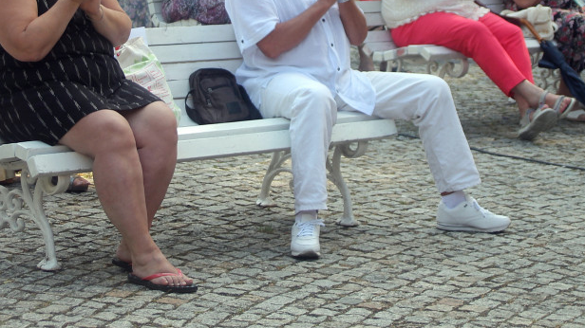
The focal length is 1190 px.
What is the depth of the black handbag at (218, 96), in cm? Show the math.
Edge pixels: (185, 109), (258, 110)
Physical size: about 33.1 cm
Size in the image = sqrt((258 - 185)^2 + (110 - 109)^2) = 73 px
Depth = focal length * physical size / size in the image = 1190 * 33.1 / 73 = 539.6 cm
